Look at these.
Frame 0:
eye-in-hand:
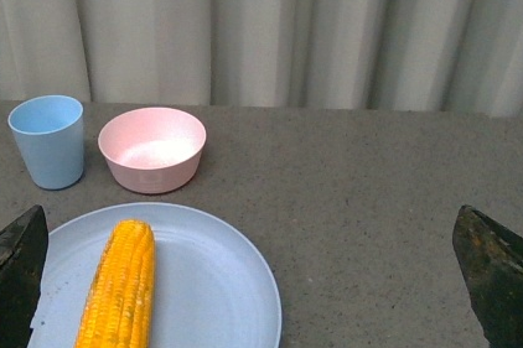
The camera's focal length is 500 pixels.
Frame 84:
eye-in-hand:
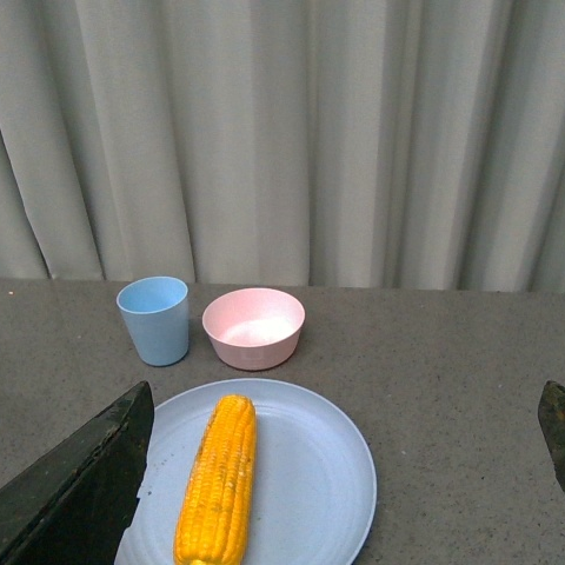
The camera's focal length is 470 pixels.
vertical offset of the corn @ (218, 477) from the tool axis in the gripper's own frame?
Just 228 mm down.
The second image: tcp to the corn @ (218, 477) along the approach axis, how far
Still 155 mm.
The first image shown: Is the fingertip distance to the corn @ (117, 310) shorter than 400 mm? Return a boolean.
true
